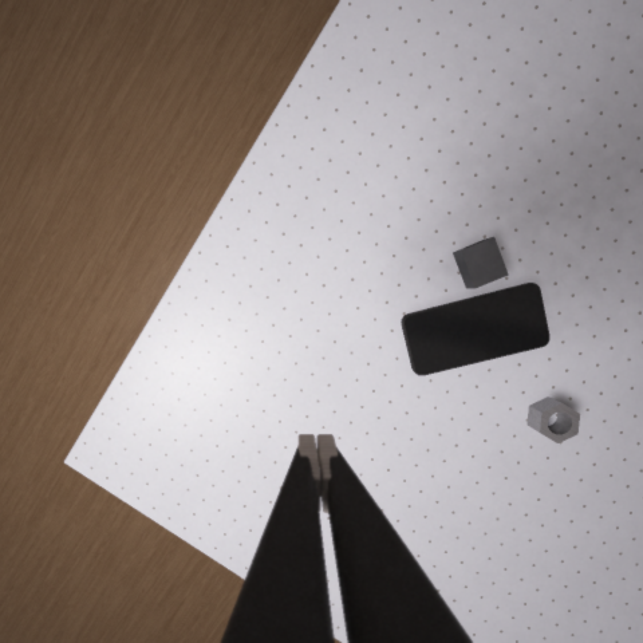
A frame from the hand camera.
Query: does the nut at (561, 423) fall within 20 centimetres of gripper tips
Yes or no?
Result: no
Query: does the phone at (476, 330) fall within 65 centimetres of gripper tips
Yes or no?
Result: yes
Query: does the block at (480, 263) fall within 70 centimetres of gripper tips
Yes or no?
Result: yes
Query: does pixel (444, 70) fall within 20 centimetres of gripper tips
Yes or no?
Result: no
